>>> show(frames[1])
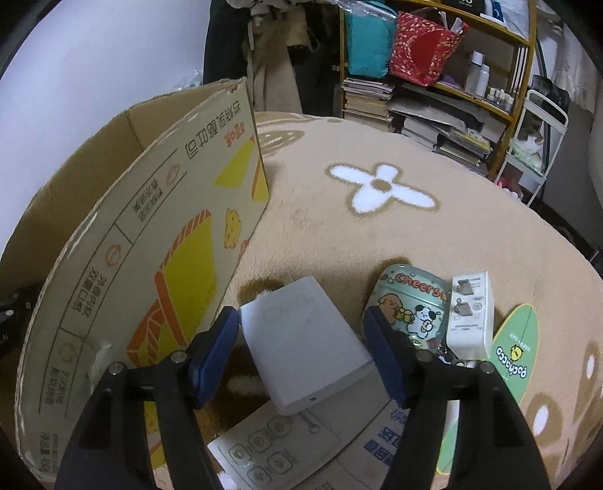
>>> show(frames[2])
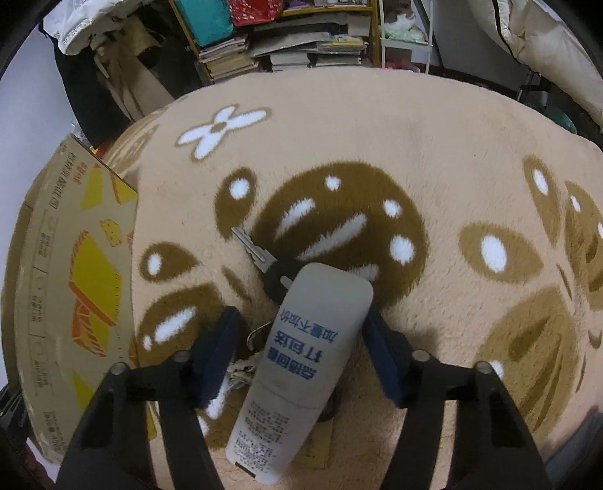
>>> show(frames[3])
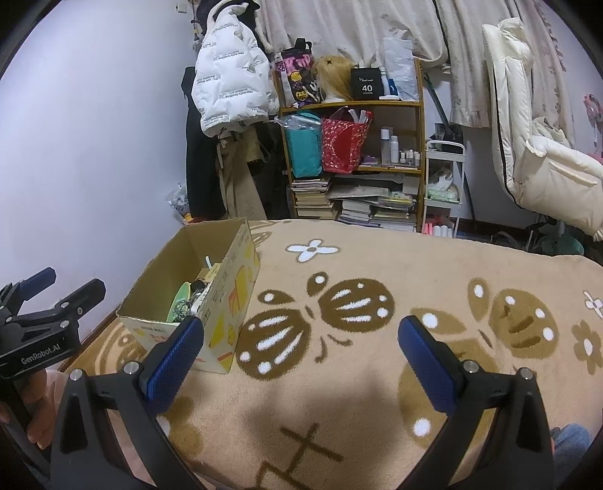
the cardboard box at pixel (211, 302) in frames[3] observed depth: 0.251 meters
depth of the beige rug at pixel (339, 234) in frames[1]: 0.178 meters
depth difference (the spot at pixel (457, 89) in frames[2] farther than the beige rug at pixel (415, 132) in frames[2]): 0.026 meters
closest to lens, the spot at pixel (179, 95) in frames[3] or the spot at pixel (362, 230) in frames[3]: the spot at pixel (362, 230) in frames[3]
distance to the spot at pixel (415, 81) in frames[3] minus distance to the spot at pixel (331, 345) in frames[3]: 0.437 meters
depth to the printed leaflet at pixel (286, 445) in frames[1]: 0.091 meters
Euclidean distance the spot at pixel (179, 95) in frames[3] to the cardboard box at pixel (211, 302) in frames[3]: 1.379 meters
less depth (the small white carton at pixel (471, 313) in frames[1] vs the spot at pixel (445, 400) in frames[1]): the spot at pixel (445, 400) in frames[1]
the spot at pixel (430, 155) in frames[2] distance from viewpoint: 0.159 meters
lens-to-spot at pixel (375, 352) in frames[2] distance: 0.088 meters
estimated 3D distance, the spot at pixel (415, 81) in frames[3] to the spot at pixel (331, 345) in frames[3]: 1.078 meters
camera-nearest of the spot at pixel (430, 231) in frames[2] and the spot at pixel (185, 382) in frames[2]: the spot at pixel (185, 382) in frames[2]
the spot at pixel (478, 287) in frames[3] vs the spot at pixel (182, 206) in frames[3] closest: the spot at pixel (478, 287) in frames[3]
